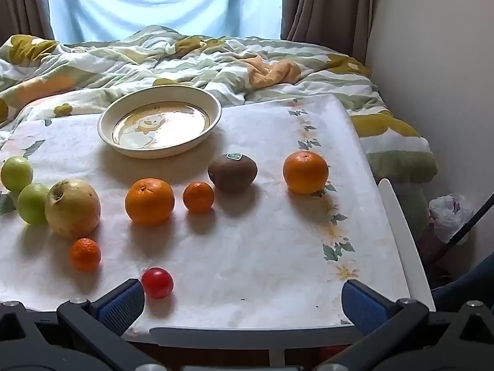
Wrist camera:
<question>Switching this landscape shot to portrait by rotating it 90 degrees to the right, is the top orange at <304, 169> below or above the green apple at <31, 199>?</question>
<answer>below</answer>
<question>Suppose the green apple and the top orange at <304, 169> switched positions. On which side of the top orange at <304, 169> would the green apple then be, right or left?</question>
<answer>right</answer>
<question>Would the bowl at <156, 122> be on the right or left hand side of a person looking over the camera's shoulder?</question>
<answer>left</answer>
